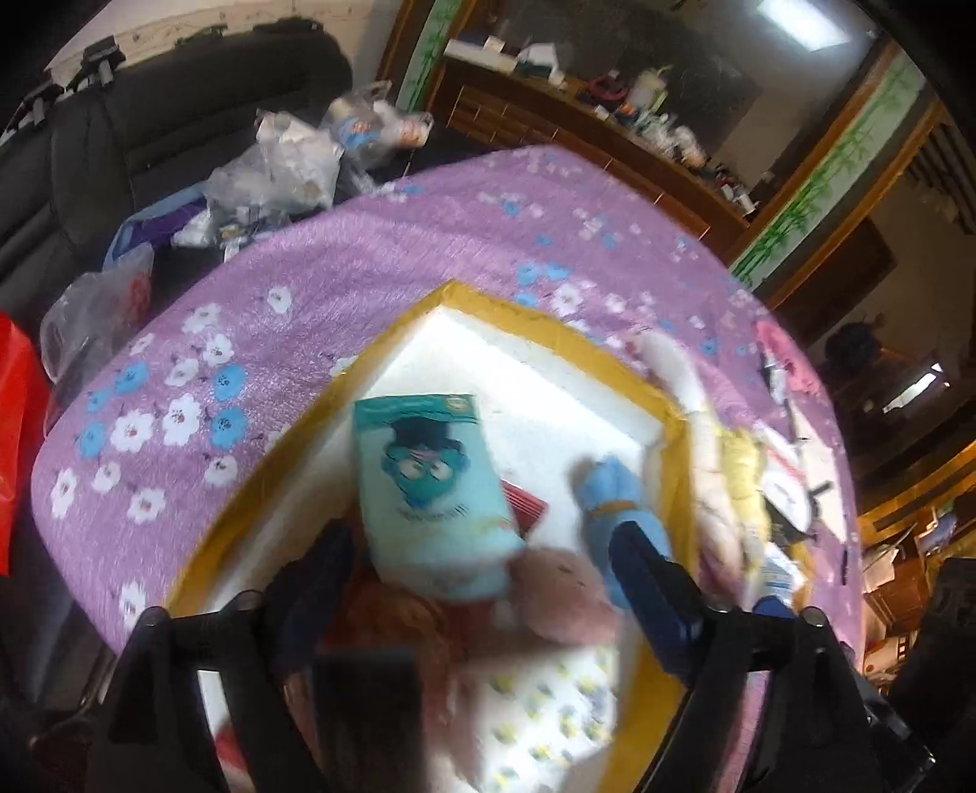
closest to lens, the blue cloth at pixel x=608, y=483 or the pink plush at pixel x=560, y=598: pink plush
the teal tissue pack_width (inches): 2
